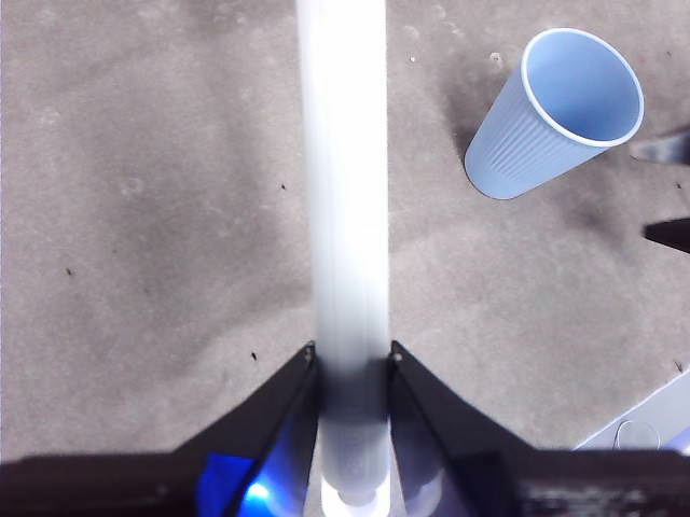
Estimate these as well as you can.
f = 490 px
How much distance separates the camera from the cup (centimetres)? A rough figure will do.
34
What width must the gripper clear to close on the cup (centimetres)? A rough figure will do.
7
